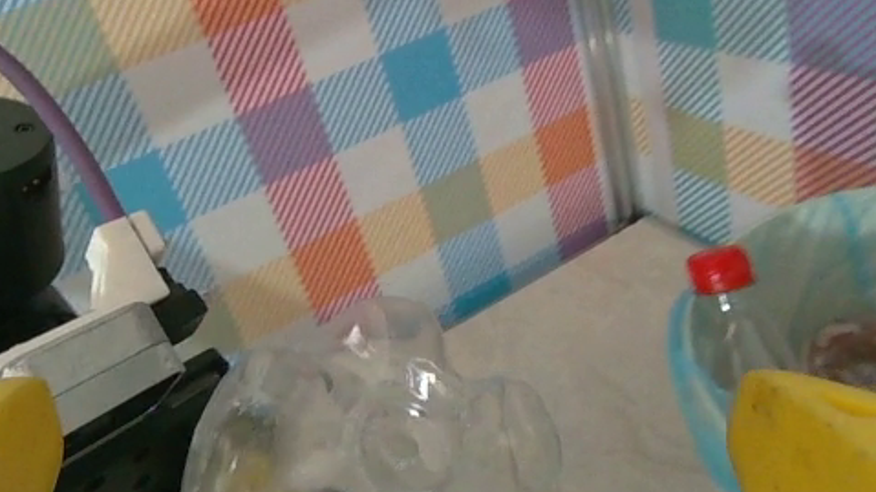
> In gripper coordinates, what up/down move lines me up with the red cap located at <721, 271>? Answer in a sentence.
The up/down offset of the red cap located at <721, 271> from the tool axis, in the tool frame, is 145 mm down.
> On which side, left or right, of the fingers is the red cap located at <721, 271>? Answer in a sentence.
The red cap located at <721, 271> is positioned to the gripper's right.
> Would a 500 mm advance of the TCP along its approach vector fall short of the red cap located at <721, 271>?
No.
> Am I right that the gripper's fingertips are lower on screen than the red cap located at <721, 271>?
Yes.
